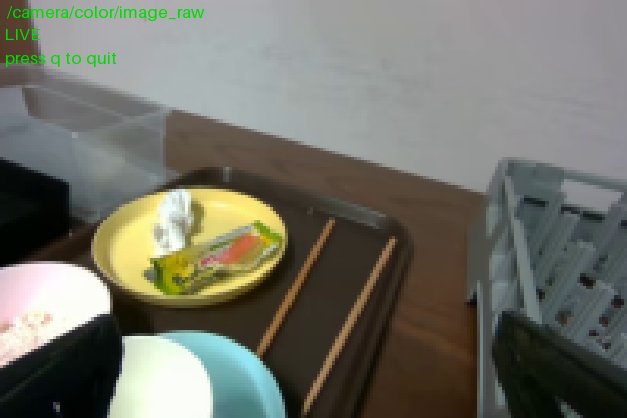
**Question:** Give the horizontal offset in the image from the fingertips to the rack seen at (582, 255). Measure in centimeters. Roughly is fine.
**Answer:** Best guess: 23 cm to the right.

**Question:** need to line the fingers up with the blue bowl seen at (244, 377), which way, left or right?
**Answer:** Left for the blue bowl seen at (244, 377).

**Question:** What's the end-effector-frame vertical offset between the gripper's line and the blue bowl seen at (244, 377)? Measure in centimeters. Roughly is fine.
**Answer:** Shift 11 cm down to line up.

